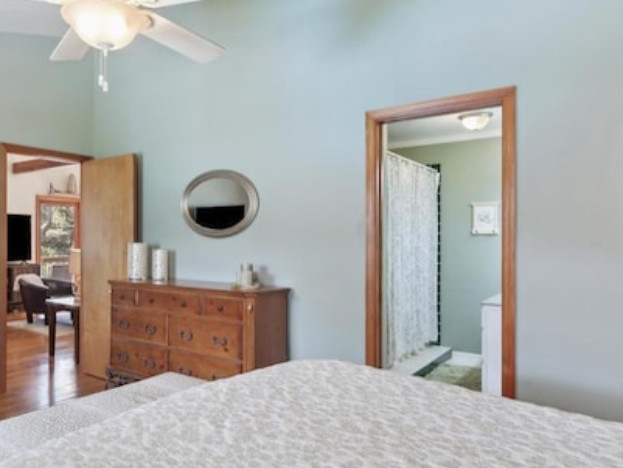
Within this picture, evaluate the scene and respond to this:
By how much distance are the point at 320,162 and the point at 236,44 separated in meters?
1.20

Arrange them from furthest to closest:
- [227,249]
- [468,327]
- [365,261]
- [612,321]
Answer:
[468,327] > [227,249] > [365,261] > [612,321]

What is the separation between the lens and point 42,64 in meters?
4.00

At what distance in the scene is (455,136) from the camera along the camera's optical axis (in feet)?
18.5

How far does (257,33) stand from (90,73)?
1.89 meters

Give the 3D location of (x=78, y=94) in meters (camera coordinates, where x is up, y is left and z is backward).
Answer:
(1.30, 2.16, -4.35)

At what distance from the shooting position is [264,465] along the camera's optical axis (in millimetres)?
1123

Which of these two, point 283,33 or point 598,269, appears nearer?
point 598,269

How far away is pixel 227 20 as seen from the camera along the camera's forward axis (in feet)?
12.3

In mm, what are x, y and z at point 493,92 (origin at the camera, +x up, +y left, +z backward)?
(740, -935, -2783)

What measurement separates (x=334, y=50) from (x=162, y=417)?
2.65 m

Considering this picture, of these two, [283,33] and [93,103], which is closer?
[283,33]

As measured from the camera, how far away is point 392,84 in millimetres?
3084

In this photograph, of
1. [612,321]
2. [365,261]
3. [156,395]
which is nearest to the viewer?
[156,395]

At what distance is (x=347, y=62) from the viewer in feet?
10.6

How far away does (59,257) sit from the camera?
333 inches

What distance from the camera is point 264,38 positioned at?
141 inches

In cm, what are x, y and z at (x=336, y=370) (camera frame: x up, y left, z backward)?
(-54, -9, -195)

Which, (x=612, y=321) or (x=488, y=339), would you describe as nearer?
(x=612, y=321)

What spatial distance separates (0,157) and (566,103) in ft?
12.8

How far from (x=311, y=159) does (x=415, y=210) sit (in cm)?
199

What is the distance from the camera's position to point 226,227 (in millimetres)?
3738

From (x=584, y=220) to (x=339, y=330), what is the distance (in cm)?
147
